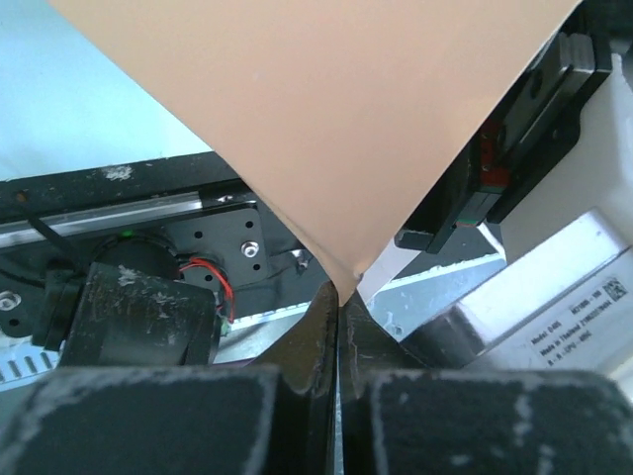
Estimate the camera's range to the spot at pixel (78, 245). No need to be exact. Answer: Approximately 32 cm.
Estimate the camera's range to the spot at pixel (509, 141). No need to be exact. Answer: Approximately 11 cm.
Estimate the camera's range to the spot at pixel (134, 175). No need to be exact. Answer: Approximately 33 cm.
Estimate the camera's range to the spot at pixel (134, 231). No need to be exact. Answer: Approximately 32 cm.
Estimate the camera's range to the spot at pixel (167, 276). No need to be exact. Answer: Approximately 30 cm.
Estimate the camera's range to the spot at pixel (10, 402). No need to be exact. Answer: Approximately 36 cm.
